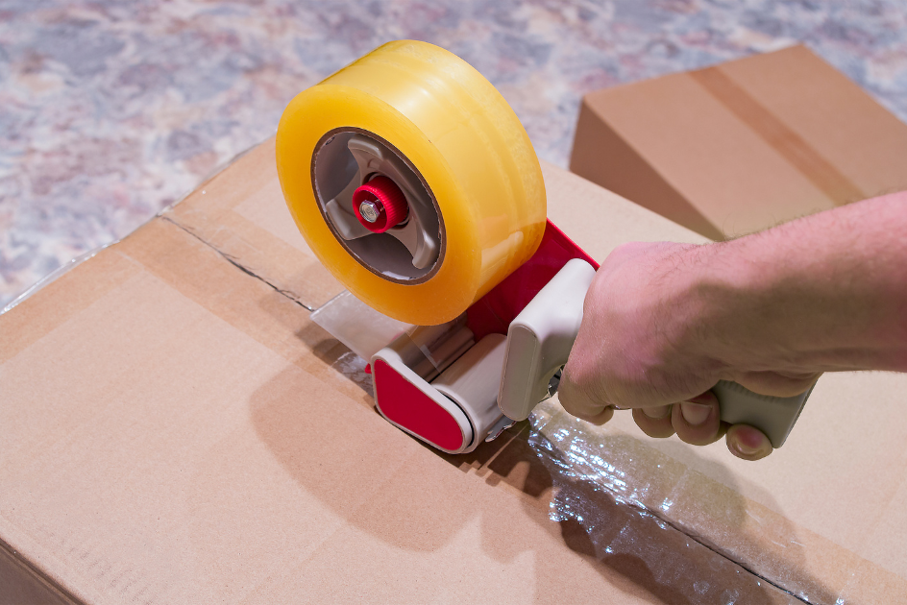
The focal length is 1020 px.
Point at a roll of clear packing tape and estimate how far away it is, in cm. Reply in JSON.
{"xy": [432, 173], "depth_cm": 45.5}
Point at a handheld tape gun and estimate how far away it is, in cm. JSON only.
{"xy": [446, 248], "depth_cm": 47.7}
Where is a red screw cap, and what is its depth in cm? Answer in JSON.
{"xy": [379, 205], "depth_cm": 48.2}
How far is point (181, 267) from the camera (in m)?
0.61
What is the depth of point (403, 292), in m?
0.52
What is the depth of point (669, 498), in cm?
52.8
